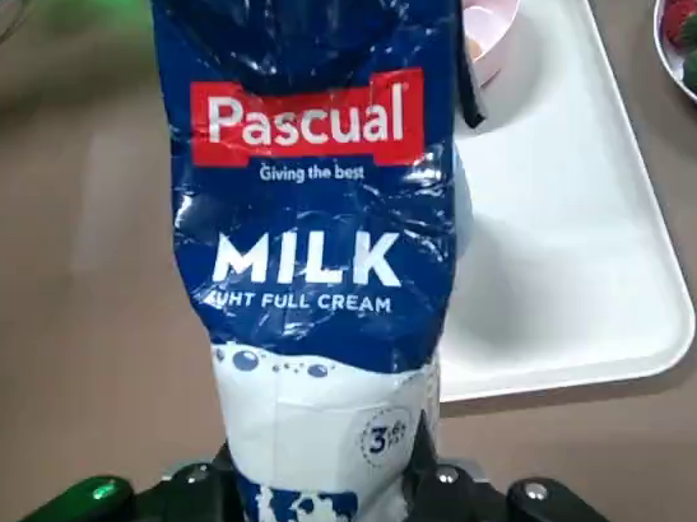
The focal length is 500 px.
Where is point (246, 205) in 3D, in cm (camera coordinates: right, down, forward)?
(-2.1, -1.1, 10.2)

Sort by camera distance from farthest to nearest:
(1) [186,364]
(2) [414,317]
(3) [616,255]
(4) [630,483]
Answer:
1. (1) [186,364]
2. (3) [616,255]
3. (4) [630,483]
4. (2) [414,317]

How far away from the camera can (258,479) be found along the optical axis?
0.345 ft

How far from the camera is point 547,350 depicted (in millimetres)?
300

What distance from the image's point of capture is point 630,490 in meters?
0.267

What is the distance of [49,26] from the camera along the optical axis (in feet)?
2.284

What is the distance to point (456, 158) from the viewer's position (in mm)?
340

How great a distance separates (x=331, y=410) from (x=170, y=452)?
359 millimetres

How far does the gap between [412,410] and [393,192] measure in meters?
0.045

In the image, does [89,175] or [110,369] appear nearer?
[110,369]

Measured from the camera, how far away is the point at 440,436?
0.318 meters

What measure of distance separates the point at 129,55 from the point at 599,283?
1.882ft

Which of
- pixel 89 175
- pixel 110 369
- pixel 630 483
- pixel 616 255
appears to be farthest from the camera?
pixel 89 175

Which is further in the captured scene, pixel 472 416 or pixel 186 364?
pixel 186 364

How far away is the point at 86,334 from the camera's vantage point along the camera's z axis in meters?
0.482

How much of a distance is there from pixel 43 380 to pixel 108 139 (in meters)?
0.265

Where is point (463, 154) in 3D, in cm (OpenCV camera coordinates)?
(8.6, -8.0, 36.7)

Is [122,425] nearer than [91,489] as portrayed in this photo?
No

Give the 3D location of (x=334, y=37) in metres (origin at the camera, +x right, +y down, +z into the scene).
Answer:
(-0.003, -0.041, 0.090)

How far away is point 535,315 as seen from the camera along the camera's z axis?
31.0 centimetres

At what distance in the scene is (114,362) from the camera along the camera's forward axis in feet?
1.496

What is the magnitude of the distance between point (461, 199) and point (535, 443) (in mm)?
157

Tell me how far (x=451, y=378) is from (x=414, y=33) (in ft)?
0.875
